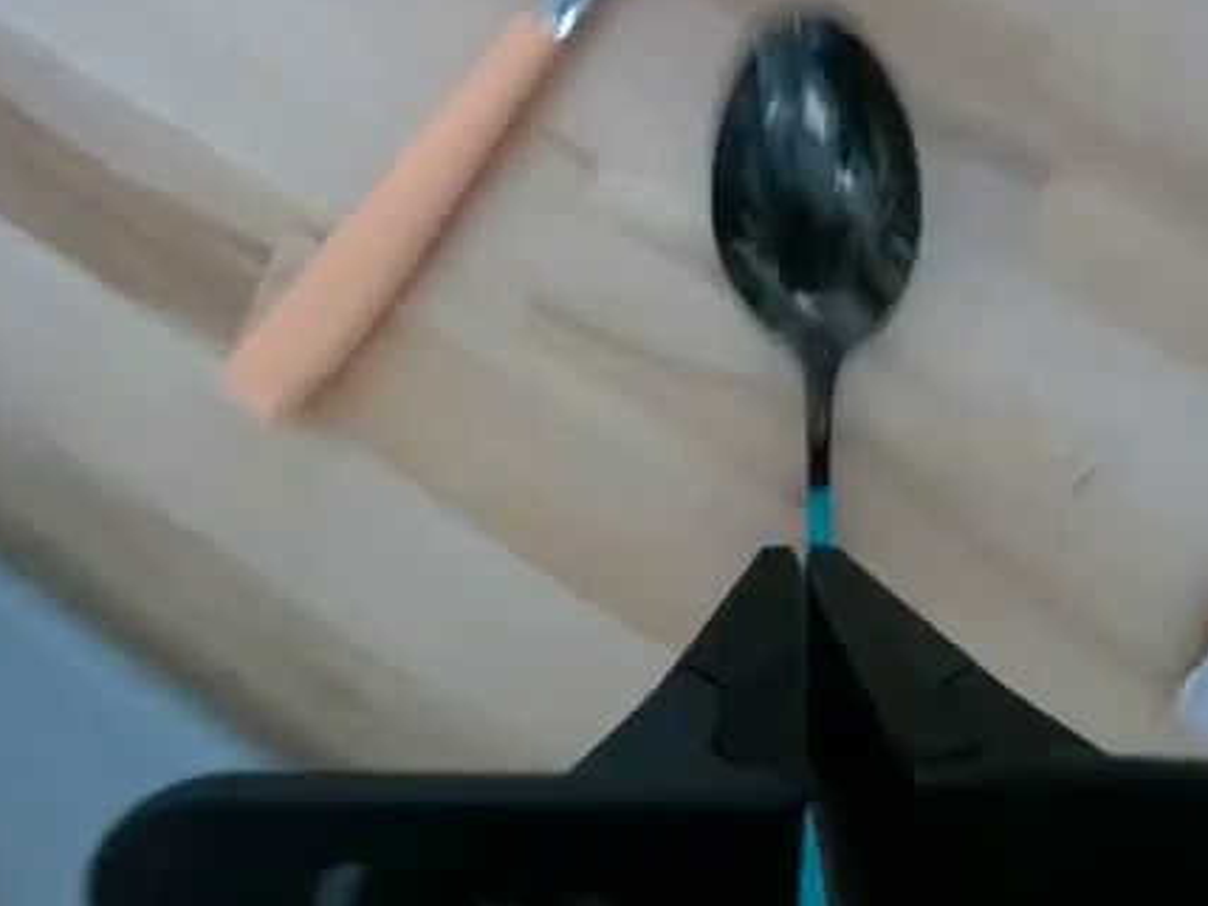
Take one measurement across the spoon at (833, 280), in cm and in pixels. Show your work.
Physical span ≈ 3.7 cm
Opposite edges: (729, 280), (907, 280)
Span in pixels = 907 − 729 = 178 px
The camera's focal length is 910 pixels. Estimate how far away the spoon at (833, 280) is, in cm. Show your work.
Distance from the camera = focal length × physical span ÷ span in pixels = 910 × 3.7 ÷ 178 = 18.9 cm
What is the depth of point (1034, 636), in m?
0.200
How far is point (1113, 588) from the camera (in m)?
0.196
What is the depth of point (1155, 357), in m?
0.191
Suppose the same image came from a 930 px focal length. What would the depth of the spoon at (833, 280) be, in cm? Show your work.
Distance from the camera = focal length × physical span ÷ span in pixels = 930 × 3.7 ÷ 178 = 19.3 cm
